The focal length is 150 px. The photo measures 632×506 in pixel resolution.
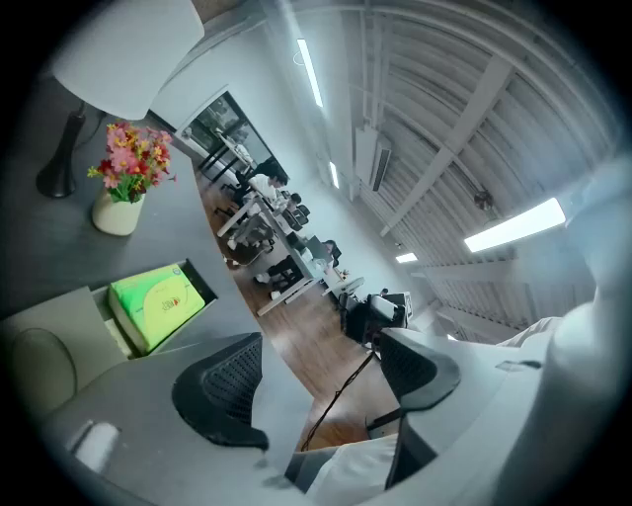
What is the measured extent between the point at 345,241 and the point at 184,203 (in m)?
3.804

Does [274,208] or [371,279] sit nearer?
[274,208]

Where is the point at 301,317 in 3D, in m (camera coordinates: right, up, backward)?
(-0.243, -0.937, -2.112)

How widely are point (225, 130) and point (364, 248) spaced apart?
14.536 ft

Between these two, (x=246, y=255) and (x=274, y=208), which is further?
(x=246, y=255)

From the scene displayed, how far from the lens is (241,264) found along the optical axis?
1.766 metres

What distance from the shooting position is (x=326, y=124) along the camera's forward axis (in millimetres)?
2816

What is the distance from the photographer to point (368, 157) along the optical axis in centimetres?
235.6

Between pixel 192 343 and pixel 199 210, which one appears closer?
pixel 192 343

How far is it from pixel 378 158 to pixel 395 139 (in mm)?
415

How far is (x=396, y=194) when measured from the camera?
9.377 ft

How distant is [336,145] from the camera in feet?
10.527

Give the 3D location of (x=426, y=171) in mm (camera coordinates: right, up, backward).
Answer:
(1491, 1153, -1634)

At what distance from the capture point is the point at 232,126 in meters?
2.400

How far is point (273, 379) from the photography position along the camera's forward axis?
0.315 m

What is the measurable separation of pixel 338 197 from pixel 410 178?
7.273 feet

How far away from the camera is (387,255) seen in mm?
3822
